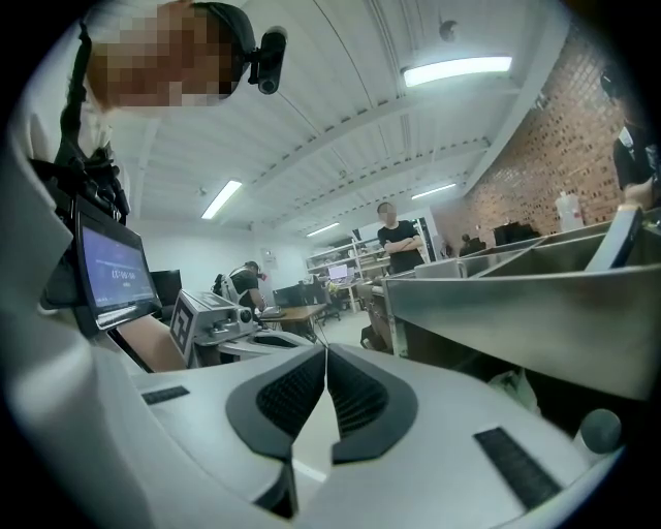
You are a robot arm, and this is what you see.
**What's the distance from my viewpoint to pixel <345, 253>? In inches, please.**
Pixel <345, 253> sits about 159.7 inches away.

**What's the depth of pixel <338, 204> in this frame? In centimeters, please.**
Approximately 356.9 centimeters.

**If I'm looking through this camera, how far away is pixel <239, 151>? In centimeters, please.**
It's 155.7 centimeters away.

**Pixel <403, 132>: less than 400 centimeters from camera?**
Yes

